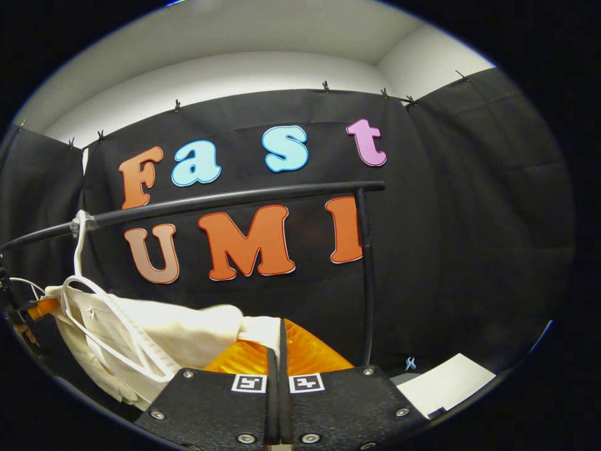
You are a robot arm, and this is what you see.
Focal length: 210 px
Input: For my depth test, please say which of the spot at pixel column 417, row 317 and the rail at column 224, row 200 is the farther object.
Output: The spot at pixel column 417, row 317
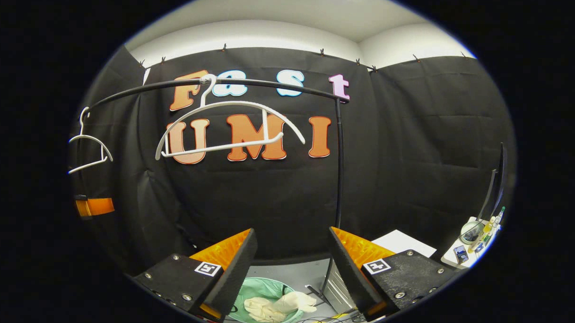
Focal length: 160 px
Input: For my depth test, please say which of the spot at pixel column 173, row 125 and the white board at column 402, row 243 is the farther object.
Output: The white board at column 402, row 243
